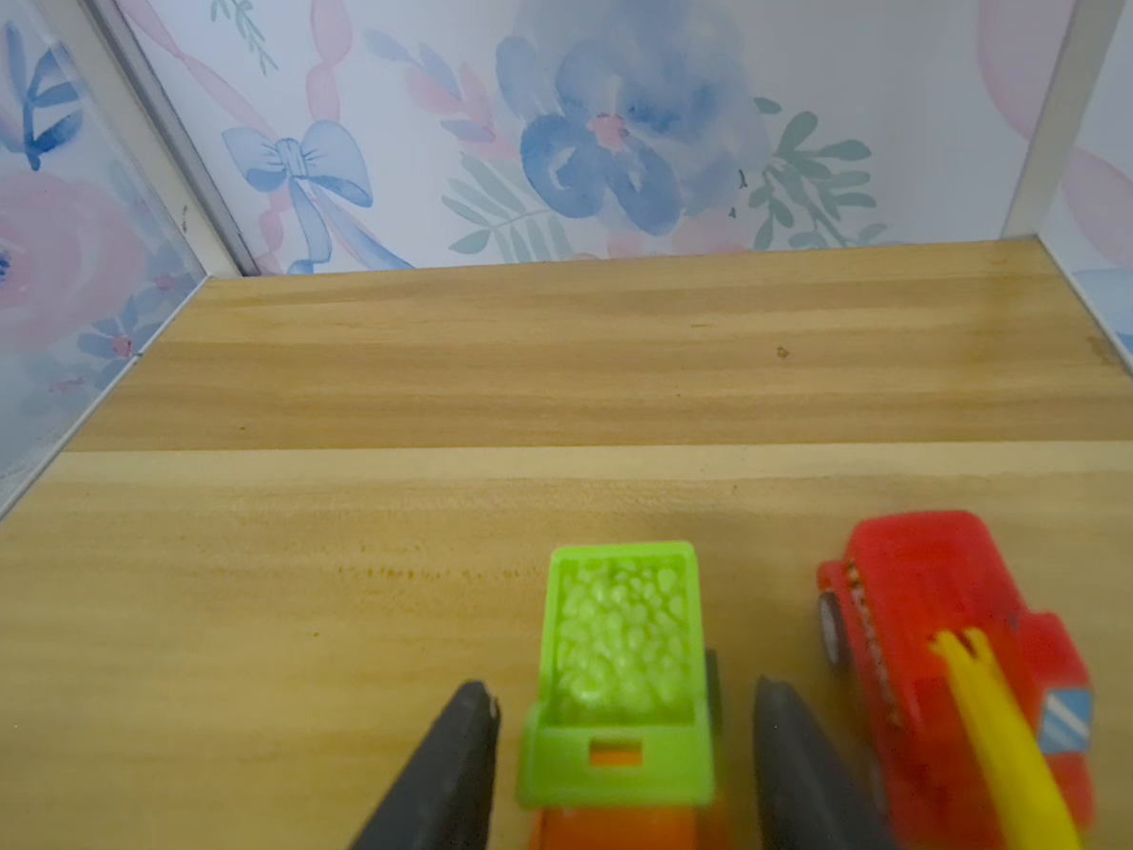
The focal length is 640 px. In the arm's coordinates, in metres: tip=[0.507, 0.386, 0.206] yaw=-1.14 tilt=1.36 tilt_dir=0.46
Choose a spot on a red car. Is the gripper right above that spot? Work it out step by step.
Red car: pixel (947, 651)
Going straight down, the gripper lands at: (615, 716)
Offset right in the picture ≈ 0.050 m
Offset up in the picture ≈ 0.005 m
Picture right, in the arm's axes = (cos(yaw), sin(yaw)) = (cos(-1.14), sin(-1.14)) = (0.418, -0.909)
Picture up, in the arm's axes = (-sin(yaw), cos(yaw)) = (0.909, 0.418)
Move = offset right × picture right + offset up × picture up = 0.050 × (0.418, -0.909) + 0.005 × (0.909, 0.418) = (0.025, -0.043) m
New position = tip + move = (0.507, 0.386) + (0.025, -0.043) = (0.532, 0.343) m
Distance to move = √(0.025² + (-0.043)²) = 0.050 m
Lined up (within 0.02 m)? 0.050 ≥ 0.02, so no
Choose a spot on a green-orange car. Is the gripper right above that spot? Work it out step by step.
Green-orange car: pixel (624, 769)
Going straight down, the gripper lands at: (615, 716)
Offset right in the picture ≈ 0.003 m
Offset up in the picture ≈ -0.009 m
Picture right, in the arm's axes = (cos(yaw), sin(yaw)) = (cos(-1.14), sin(-1.14)) = (0.418, -0.909)
Picture up, in the arm's axes = (-sin(yaw), cos(yaw)) = (0.909, 0.418)
Move = offset right × picture right + offset up × picture up = 0.003 × (0.418, -0.909) + (-0.009) × (0.909, 0.418) = (-0.007, -0.006) m
New position = tip + move = (0.507, 0.386) + (-0.007, -0.006) = (0.500, 0.380) m
Distance to move = √((-0.007)² + (-0.006)²) = 0.009 m
Lined up (within 0.02 m)? 0.009 < 0.02, so yes
